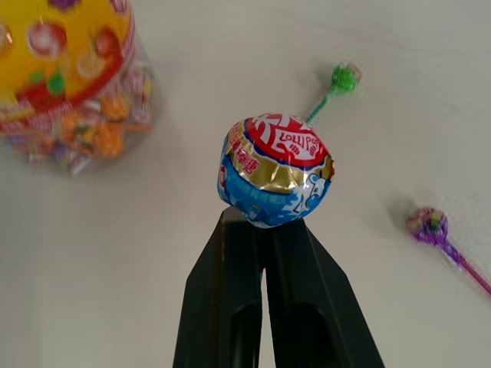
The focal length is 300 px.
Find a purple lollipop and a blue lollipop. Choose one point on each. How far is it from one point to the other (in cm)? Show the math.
Purple lollipop: pixel (427, 225), depth: about 20.0 cm
Blue lollipop: pixel (276, 169), depth: about 6.7 cm
Difference in the image plane: about 12.0 cm
Depth difference = 20.0 - 6.7 = 13.3 cm
Distance = sqrt(difference in the image plane^2 + depth difference^2) = sqrt(12.0^2 + 13.3^2) = 17.9 cm
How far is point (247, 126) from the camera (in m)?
0.076
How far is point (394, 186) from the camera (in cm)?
23.3
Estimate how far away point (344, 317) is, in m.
0.060
